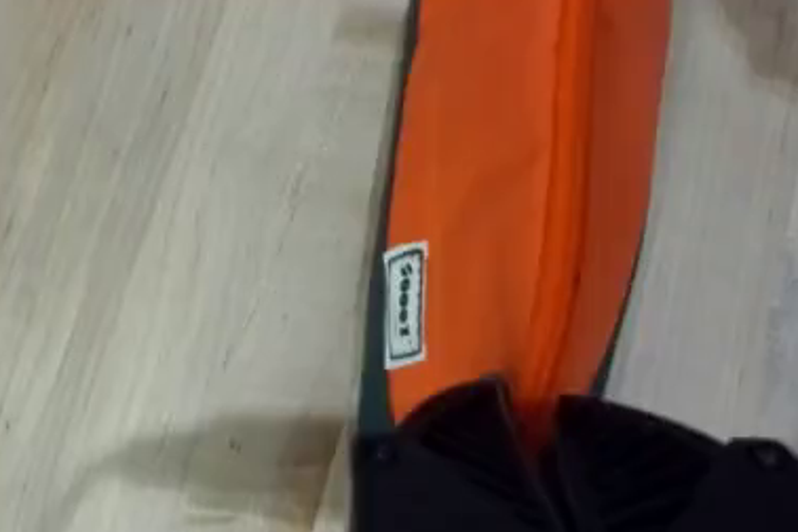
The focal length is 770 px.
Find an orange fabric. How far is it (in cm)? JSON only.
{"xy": [535, 87], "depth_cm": 20.6}
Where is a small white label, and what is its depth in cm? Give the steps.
Location: (408, 258)
Endpoints: (406, 245), (406, 364)
Span in pixels = 364 - 245 = 119 px
True span ~ 3.6 cm
Distance from the camera = focal length * true span / span in pixels = 770 * 3.6 / 119 = 23.3 cm
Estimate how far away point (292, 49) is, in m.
0.302
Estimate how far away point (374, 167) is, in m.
0.292
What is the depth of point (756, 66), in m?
0.294
